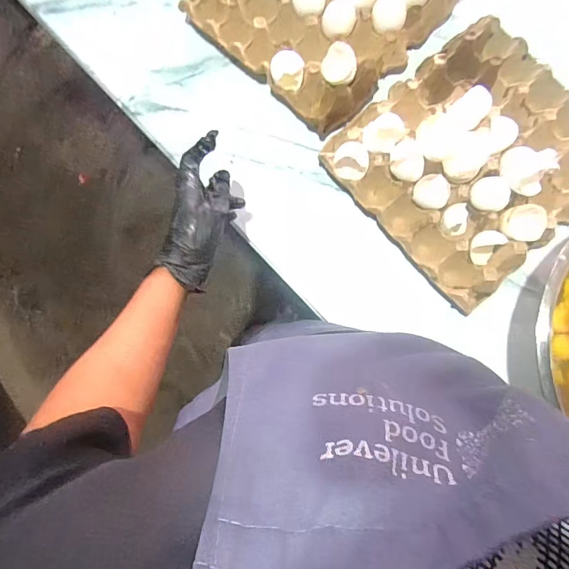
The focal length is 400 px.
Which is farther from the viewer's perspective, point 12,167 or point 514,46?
point 12,167

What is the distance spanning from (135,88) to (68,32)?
13.9 centimetres

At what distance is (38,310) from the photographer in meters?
1.315

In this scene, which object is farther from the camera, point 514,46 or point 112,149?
point 112,149

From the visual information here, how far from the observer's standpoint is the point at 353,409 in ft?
0.550

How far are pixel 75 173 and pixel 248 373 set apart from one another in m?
1.407

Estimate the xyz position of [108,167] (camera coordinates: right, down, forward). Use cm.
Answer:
(-59.9, -39.6, 134.4)

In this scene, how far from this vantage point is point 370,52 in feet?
1.748

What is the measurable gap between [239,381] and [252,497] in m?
0.065

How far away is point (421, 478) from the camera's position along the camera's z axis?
151 mm

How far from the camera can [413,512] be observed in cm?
13.8

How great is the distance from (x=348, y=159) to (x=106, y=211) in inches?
42.69

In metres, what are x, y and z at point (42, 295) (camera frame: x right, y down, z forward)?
(-0.806, 0.037, 1.321)

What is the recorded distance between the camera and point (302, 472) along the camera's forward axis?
145 millimetres

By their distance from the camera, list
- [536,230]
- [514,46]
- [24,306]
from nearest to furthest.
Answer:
[536,230]
[514,46]
[24,306]

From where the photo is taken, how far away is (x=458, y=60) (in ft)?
1.734

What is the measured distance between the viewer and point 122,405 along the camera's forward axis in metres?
0.335

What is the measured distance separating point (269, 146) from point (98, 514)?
496 millimetres

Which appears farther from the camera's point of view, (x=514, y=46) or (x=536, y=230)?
(x=514, y=46)

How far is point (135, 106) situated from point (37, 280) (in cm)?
99.4

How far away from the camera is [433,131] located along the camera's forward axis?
1.613ft

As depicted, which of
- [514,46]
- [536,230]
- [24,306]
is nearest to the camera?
[536,230]

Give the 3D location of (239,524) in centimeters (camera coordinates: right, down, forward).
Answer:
(-1.4, 7.7, 12.7)
